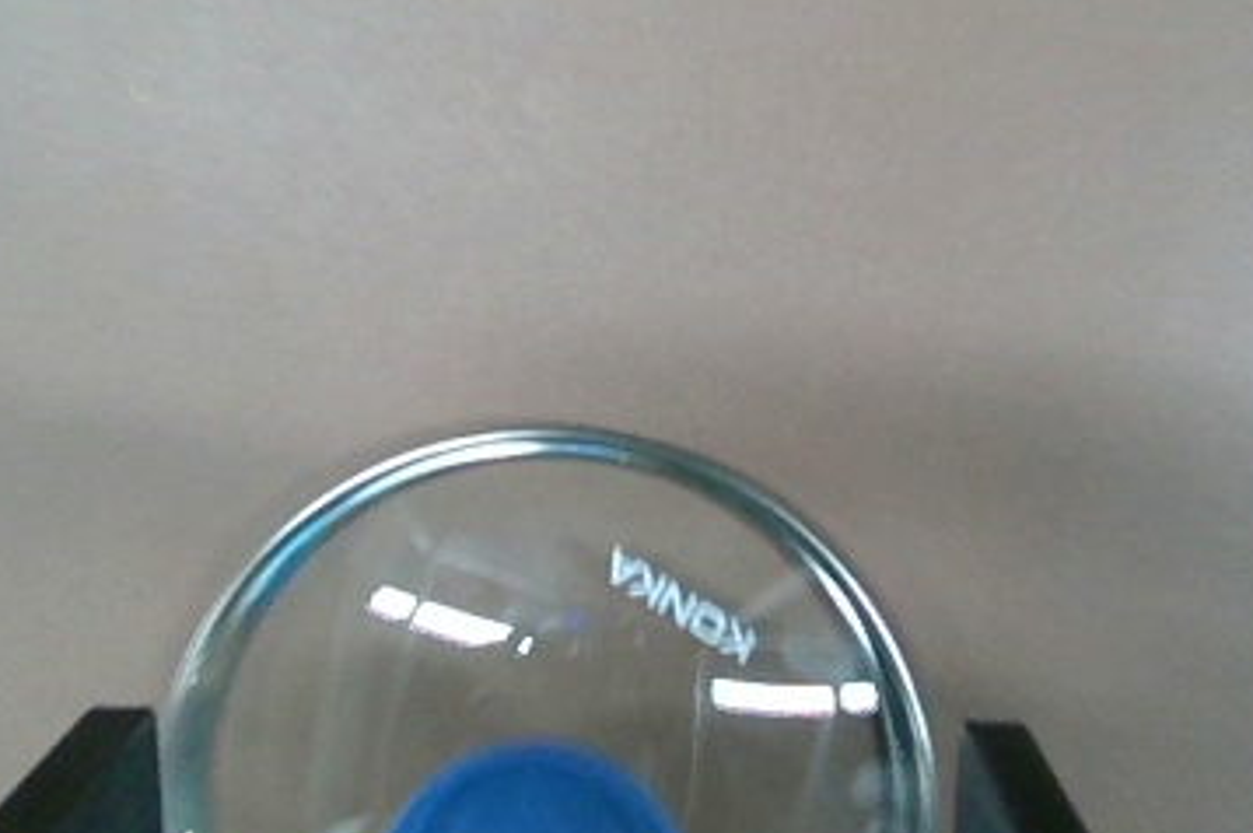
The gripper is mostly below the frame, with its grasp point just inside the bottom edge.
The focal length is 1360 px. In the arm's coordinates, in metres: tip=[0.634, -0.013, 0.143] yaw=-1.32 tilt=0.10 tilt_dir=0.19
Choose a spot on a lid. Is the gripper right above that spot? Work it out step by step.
Lid: at (551, 775)
Spot straight below the gripper: (597, 568)
Gap right in the image: about -0.007 m
Gap up in the image: about -0.028 m
Image right, in the arm's axes = (cos(yaw), sin(yaw)) = (cos(-1.32), sin(-1.32)) = (0.248, -0.969)
Image up, in the arm's axes = (-sin(yaw), cos(yaw)) = (0.969, 0.248)
Move = gap right * image right + gap up * image up = -0.007 * (0.248, -0.969) + (-0.028) * (0.969, 0.248) = (-0.029, 0.000) m
Goal = tip + move = (0.634, -0.013) + (-0.029, 0.000) = (0.605, -0.013) m
Length of the move = sqrt((-0.029)^2 + 0.000^2) = 0.029 m
Lined up (within 0.02 m)? 0.029 >= 0.02, so no
